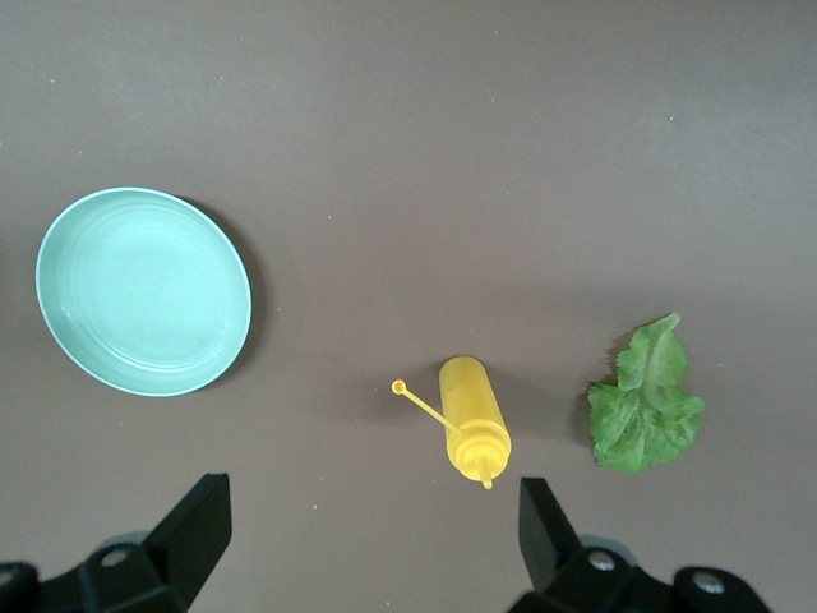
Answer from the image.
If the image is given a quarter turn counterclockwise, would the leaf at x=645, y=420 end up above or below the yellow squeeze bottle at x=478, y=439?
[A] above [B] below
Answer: A
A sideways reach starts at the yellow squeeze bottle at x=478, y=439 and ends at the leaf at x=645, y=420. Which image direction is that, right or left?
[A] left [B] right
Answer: B
